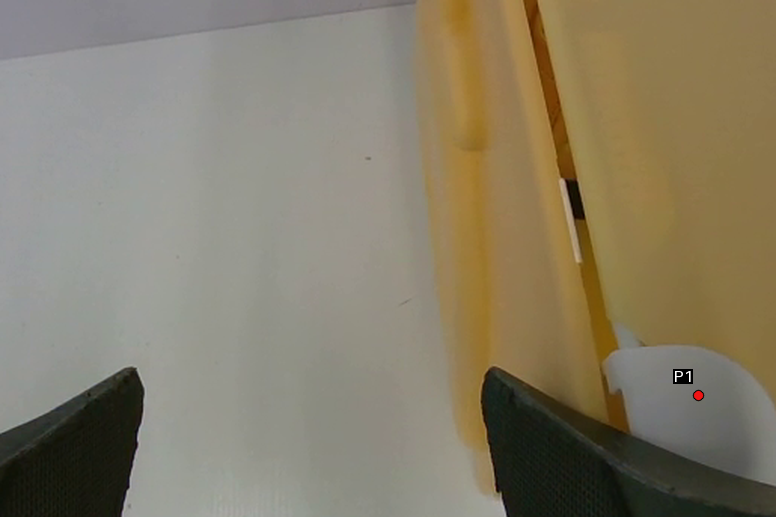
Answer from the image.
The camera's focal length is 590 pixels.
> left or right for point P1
Right
